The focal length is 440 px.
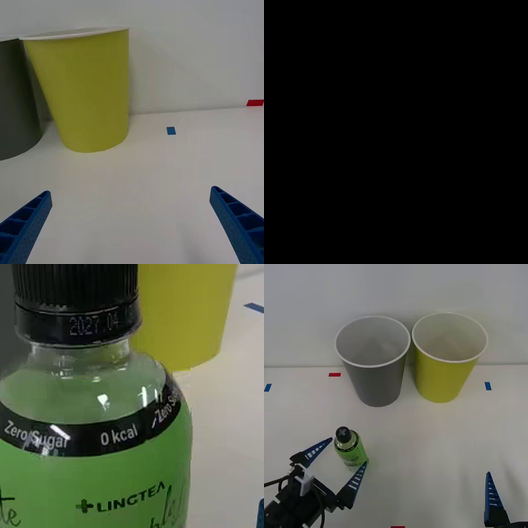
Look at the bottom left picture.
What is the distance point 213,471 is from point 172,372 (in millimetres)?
156

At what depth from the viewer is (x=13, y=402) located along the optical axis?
0.354 ft

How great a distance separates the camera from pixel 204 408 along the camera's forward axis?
16.09 inches

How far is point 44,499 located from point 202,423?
0.966 feet

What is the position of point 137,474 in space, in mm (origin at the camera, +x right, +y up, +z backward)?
(1, -19, -106)

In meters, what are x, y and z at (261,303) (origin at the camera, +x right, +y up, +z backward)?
(0.183, 0.132, -0.636)

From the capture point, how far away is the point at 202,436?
0.374 meters

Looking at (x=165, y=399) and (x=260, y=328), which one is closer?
(x=165, y=399)

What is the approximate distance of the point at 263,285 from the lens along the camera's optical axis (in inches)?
27.68

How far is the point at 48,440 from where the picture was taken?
102 mm

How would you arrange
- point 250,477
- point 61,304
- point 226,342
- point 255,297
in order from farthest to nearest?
point 255,297 → point 226,342 → point 250,477 → point 61,304

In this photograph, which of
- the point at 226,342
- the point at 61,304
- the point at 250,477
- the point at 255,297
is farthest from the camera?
the point at 255,297

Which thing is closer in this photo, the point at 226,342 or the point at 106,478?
the point at 106,478

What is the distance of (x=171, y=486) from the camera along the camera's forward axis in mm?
115

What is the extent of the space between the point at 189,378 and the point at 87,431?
0.364 meters

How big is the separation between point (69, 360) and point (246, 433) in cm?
29.6

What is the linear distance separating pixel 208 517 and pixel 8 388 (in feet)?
0.719

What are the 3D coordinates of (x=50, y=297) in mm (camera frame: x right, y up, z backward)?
(-18, 22, -95)

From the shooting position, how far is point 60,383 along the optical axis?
106 mm

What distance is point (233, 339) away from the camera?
1.763 ft

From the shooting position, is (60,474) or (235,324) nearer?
(60,474)

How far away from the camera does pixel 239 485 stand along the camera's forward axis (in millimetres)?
323

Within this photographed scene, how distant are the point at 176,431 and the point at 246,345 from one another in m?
0.430
